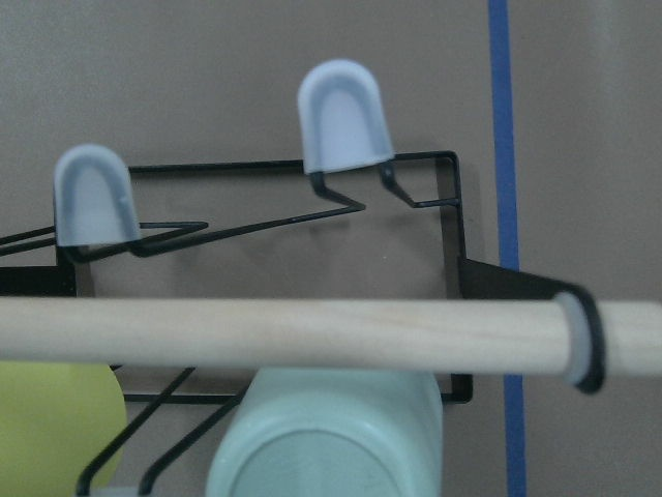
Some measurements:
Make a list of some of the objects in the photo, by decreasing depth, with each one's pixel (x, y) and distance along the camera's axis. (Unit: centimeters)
- yellow cup: [55, 418], 16.5 cm
- mint green cup: [295, 432], 11.8 cm

